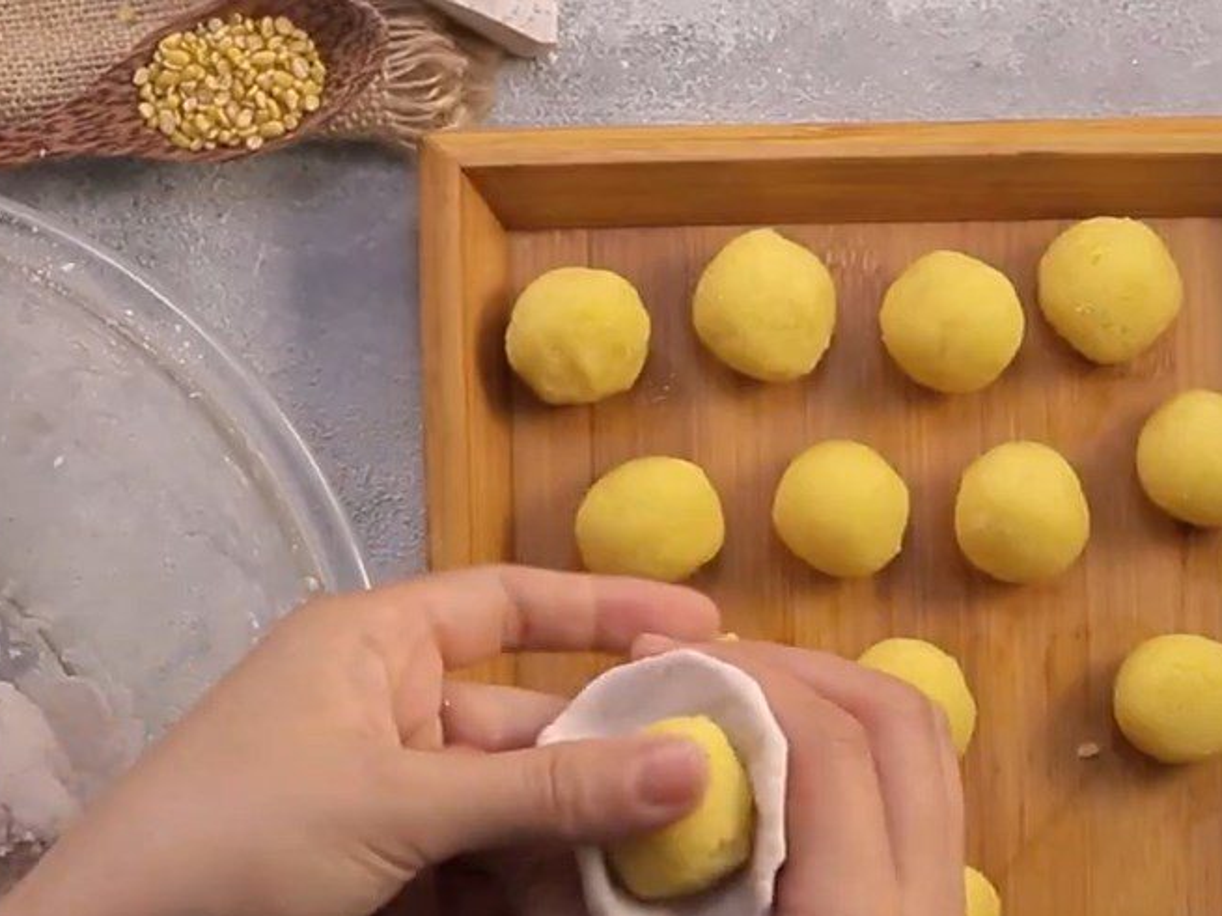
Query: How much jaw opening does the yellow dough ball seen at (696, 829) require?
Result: The yellow dough ball seen at (696, 829): about 0.033 metres.
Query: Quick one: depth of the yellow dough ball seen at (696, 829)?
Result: Somewhere near 0.562 metres.
